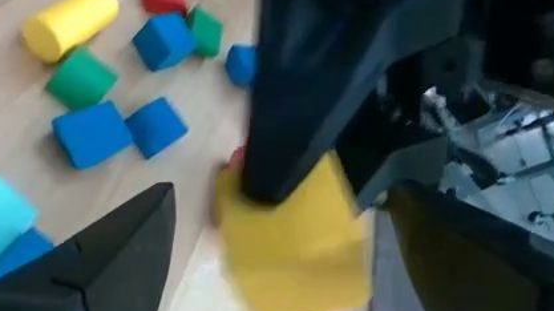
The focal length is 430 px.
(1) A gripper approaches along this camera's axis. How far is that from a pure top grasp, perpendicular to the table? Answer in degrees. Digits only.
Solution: 53
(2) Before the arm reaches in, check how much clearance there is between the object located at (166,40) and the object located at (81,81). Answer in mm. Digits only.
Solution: 49
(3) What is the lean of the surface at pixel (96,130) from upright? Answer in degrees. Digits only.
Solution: 86
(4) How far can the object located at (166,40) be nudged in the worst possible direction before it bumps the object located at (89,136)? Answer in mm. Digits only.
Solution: 67
